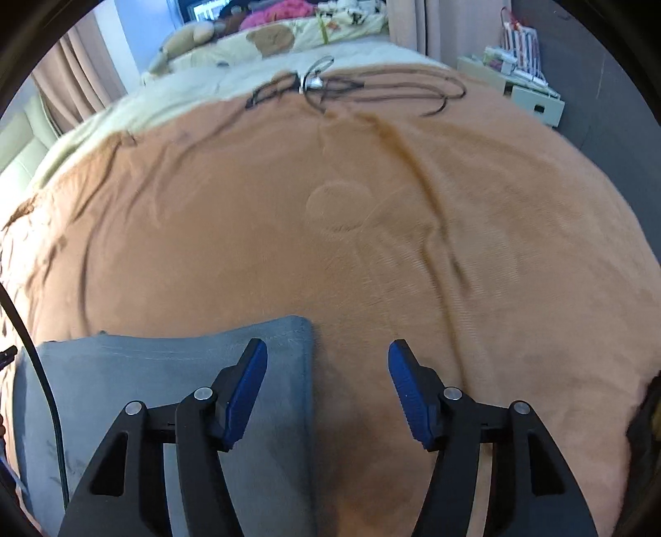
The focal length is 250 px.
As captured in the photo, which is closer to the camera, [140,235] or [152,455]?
[152,455]

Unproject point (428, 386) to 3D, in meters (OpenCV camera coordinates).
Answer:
(0.033, 0.034, 0.079)

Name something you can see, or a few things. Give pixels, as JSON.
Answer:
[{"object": "bedspread", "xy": [372, 206]}, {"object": "metal clip", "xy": [315, 83]}, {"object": "black cable", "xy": [37, 371]}]

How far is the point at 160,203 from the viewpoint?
0.24 m

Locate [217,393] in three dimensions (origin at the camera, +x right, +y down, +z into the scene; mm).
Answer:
(-37, 36, 77)

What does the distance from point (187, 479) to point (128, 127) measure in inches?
26.48

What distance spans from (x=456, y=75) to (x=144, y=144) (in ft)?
2.16

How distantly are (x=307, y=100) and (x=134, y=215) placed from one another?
0.28m

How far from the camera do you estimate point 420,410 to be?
71 millimetres

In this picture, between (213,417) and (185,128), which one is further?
(185,128)

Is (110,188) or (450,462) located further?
(110,188)

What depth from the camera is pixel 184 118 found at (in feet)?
1.21

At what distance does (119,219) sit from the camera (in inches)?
9.61

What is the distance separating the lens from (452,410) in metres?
0.07

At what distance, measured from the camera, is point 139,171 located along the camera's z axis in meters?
0.29

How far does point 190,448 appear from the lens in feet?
0.17

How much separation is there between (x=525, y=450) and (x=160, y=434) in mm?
107

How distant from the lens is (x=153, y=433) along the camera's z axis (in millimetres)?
60
